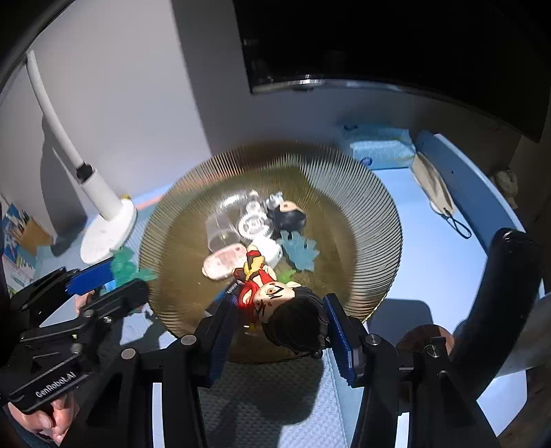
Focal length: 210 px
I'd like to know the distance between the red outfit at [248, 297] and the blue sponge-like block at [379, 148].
approx. 13.3 in
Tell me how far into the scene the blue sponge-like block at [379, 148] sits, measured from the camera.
approx. 12.2 in
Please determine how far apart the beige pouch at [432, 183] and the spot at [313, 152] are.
approx. 9.3 in
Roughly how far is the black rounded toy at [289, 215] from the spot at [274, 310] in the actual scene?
approx. 6.1 in
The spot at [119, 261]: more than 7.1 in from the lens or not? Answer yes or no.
no
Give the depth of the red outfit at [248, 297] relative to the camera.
approx. 4.4 in
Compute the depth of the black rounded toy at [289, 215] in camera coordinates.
approx. 9.5 in
